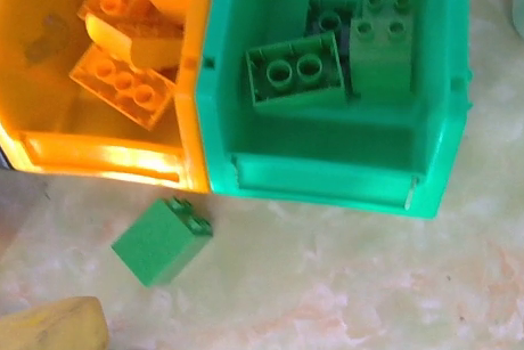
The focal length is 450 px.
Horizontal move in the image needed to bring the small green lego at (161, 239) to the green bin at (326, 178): right.
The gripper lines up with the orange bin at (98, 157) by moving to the left.
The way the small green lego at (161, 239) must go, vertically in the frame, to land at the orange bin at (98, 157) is up.
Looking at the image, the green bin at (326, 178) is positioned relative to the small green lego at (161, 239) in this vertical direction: up.
